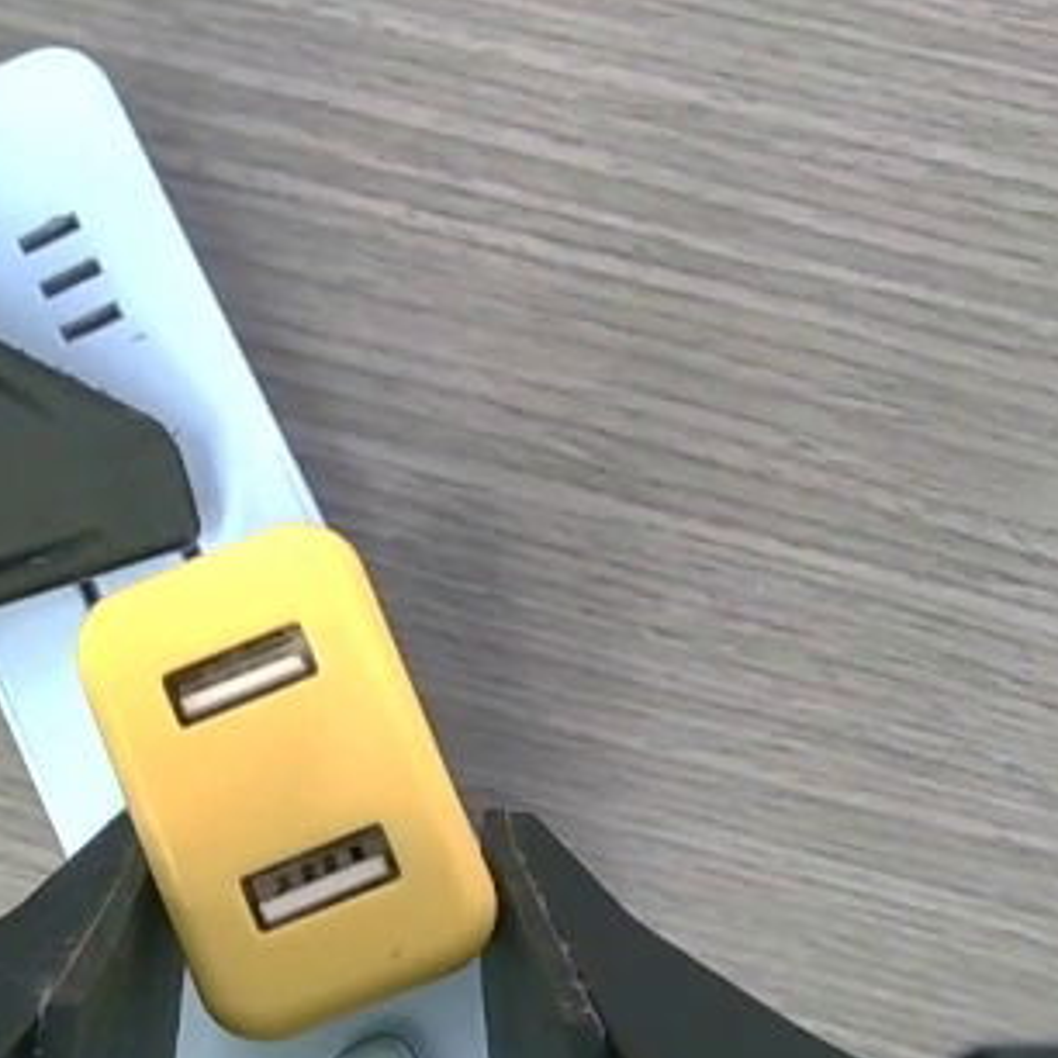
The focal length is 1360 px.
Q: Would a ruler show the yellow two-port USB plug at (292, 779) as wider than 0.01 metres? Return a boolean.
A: True
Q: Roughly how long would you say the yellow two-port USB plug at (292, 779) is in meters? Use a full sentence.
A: Measured along its longest side, the yellow two-port USB plug at (292, 779) is about 0.043 metres.
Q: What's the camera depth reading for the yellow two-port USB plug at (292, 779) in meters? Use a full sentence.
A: The image puts the yellow two-port USB plug at (292, 779) at a depth of 0.120 metres.
